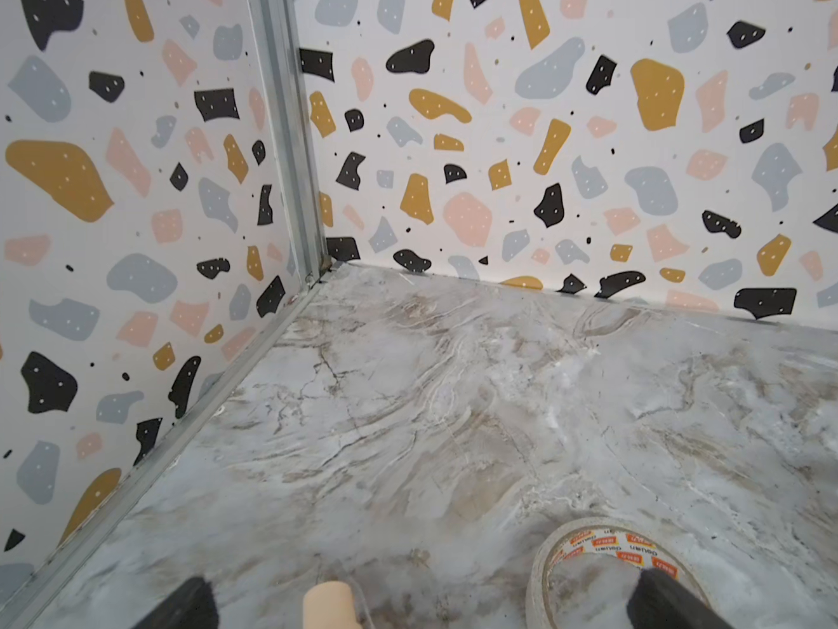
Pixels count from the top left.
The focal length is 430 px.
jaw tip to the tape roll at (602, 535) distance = 188 mm
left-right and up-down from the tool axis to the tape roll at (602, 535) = right by 105 mm; down by 107 mm
